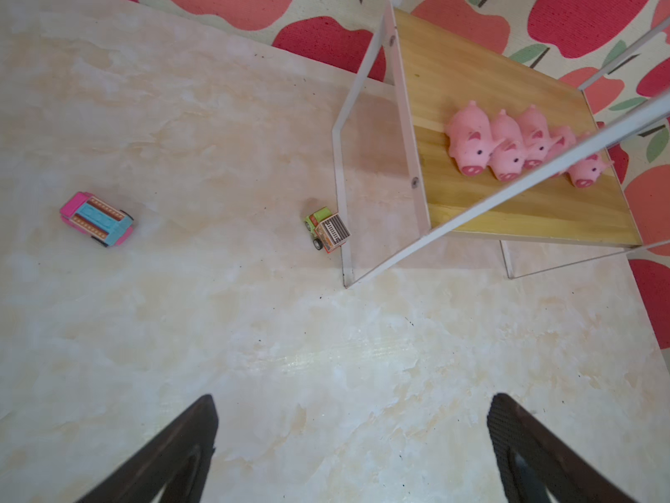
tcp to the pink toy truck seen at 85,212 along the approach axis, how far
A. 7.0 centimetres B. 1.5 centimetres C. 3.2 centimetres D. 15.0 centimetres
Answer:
D.
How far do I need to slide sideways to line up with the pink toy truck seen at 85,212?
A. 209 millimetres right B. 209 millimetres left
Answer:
B.
